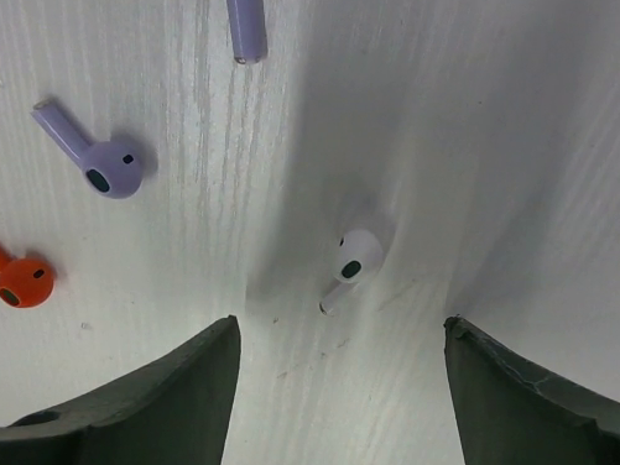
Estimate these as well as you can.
A speaker who always confuses left and right asks for 'the right one' of the white earbud at column 360, row 257 and the orange-red earbud at column 24, row 280 in this picture. Which do they actually want, the orange-red earbud at column 24, row 280 or the white earbud at column 360, row 257?
Answer:
the orange-red earbud
If you sort the purple earbud at column 109, row 165 and the white earbud at column 360, row 257 by negative x ascending, which is at index 0, the purple earbud at column 109, row 165 or the white earbud at column 360, row 257?
Answer:
the white earbud
If the camera image were accidentally flipped horizontally twice, which side of the gripper would the purple earbud at column 109, row 165 be on, right or left?
Answer:
left
